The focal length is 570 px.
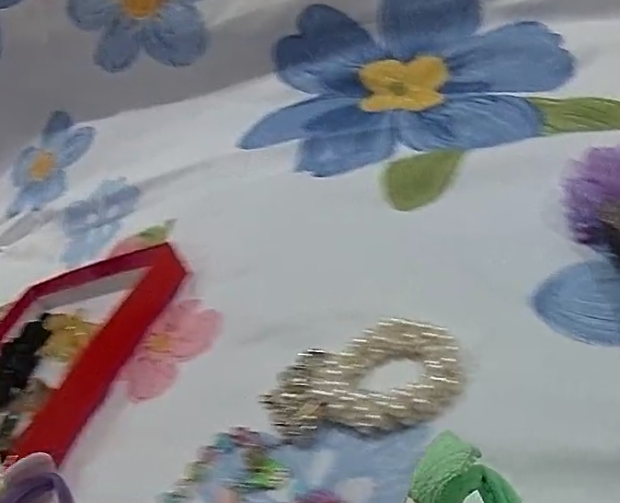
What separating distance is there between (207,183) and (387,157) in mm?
160

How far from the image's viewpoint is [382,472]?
200mm

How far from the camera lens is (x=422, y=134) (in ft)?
1.36

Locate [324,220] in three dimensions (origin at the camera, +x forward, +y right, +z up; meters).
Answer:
(0.364, 0.009, 0.020)

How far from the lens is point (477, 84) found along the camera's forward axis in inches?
17.69

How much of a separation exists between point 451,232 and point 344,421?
135 millimetres

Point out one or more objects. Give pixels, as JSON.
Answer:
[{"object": "green bow hair tie", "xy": [490, 502]}, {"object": "purple hair tie", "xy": [28, 493]}]

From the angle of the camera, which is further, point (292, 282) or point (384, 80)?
point (384, 80)

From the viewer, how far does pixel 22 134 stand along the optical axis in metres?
0.66

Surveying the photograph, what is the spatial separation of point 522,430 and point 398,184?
203mm

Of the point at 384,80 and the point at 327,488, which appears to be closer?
the point at 327,488

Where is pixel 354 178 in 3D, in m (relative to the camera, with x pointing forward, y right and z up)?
(0.385, 0.029, 0.050)

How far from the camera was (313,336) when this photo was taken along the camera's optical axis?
0.28 metres

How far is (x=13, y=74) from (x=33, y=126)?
7.5 cm

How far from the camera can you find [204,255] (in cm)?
39.5

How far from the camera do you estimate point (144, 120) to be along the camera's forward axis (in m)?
0.60

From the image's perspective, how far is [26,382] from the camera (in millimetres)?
390

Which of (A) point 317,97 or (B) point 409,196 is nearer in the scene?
(B) point 409,196
